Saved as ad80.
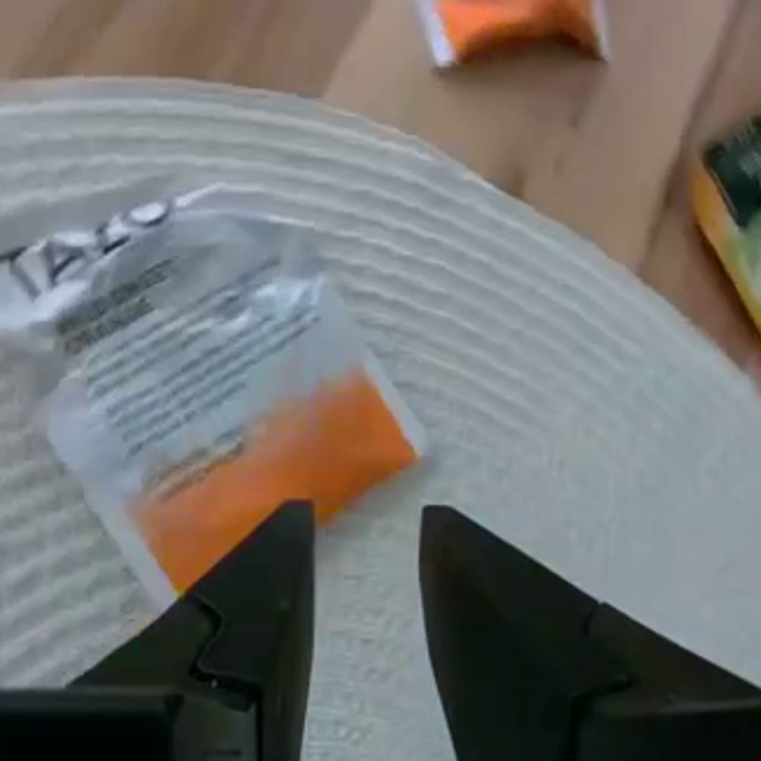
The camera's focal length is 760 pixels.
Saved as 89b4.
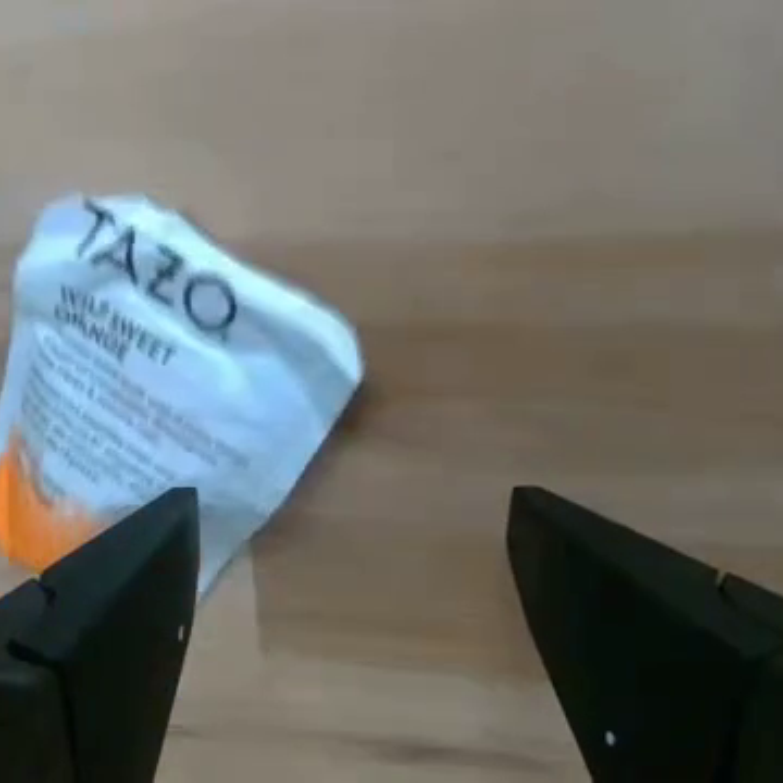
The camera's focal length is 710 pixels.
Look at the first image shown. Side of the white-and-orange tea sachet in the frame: left.
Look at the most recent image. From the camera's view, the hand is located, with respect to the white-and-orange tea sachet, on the right.
